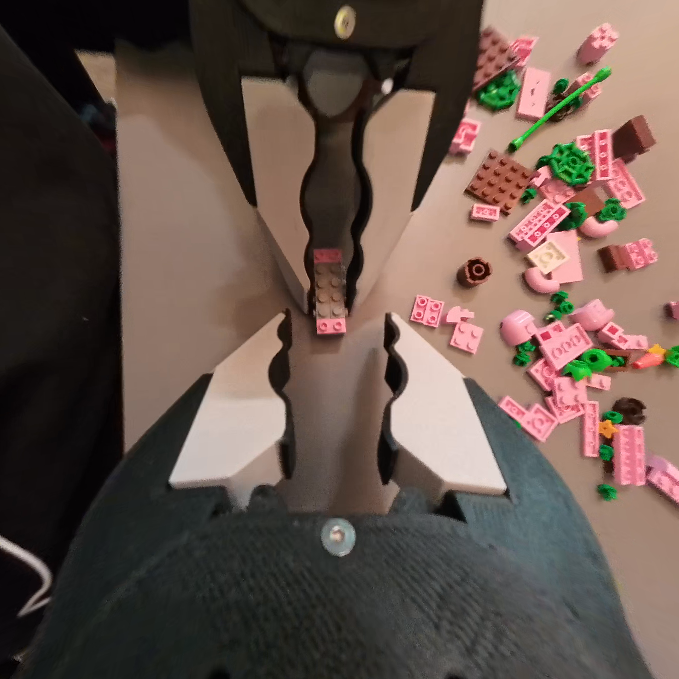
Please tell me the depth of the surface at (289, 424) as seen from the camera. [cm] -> 7.6 cm.
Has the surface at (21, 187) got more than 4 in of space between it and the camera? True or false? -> True.
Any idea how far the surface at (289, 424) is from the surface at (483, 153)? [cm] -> 20.7 cm.
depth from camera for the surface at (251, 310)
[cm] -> 17.2 cm.
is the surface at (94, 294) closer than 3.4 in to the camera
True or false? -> False.
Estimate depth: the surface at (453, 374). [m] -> 0.092 m.
